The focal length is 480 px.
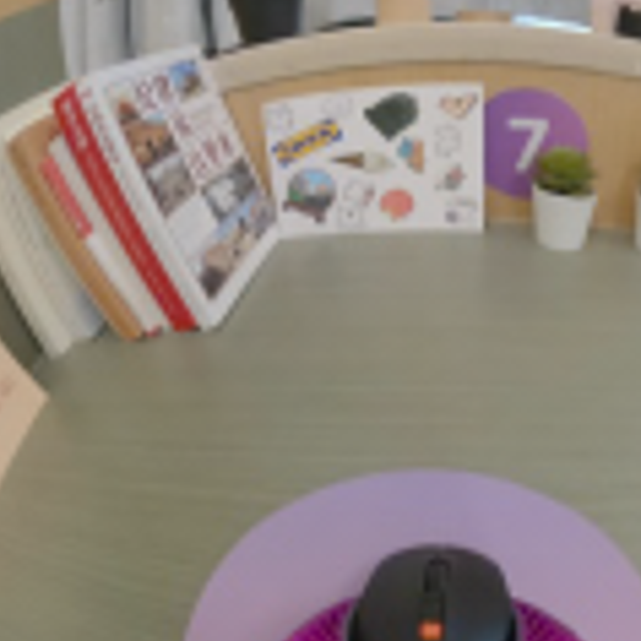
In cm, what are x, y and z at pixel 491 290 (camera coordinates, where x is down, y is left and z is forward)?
(-2.8, -13.6, 36.9)

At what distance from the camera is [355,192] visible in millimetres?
470

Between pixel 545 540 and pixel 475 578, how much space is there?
0.327 feet

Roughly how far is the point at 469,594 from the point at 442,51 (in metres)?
0.430

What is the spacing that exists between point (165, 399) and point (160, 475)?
7.2cm

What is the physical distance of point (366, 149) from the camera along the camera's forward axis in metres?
0.446

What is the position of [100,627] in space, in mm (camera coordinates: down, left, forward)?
(158, 137, 206)

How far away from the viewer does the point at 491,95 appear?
1.283 ft

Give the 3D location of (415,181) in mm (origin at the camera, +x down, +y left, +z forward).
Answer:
(-138, -86, 448)

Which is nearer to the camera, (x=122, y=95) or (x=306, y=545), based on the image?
(x=306, y=545)

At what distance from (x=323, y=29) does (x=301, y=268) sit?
1.521 feet

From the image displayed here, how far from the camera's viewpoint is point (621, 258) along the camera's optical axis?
15.04 inches

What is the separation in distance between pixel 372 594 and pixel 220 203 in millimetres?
377

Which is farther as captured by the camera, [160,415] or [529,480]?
[160,415]

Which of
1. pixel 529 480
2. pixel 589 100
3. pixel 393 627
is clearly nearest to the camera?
pixel 393 627

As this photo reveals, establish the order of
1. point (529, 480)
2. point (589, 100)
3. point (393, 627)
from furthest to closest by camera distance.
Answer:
point (589, 100) → point (529, 480) → point (393, 627)

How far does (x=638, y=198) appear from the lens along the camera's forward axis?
1.212 ft

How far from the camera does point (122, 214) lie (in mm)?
345

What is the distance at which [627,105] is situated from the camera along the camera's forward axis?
350 mm

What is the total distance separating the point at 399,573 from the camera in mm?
127

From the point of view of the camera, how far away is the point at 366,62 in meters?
0.404

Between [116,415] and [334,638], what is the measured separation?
0.940 ft

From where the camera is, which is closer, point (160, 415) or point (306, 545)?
point (306, 545)
